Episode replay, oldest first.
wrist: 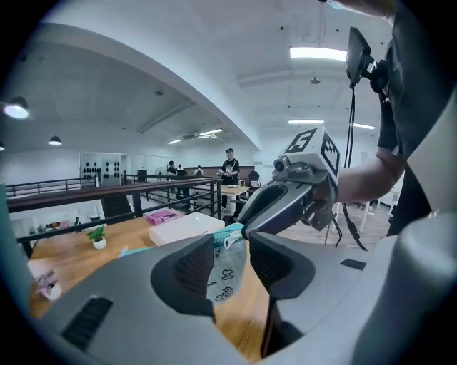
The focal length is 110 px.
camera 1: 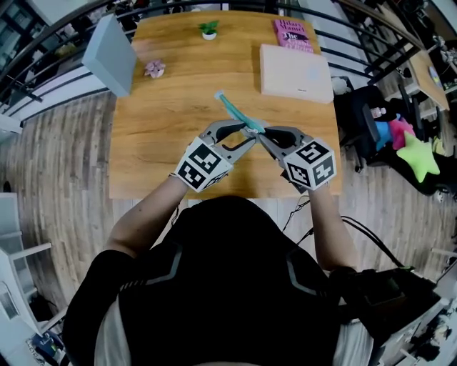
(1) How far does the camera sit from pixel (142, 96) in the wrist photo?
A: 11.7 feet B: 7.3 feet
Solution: B: 7.3 feet
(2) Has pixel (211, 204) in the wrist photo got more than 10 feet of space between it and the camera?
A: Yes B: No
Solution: B: No
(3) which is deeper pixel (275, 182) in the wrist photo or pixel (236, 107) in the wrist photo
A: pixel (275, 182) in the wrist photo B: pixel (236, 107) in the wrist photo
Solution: B: pixel (236, 107) in the wrist photo
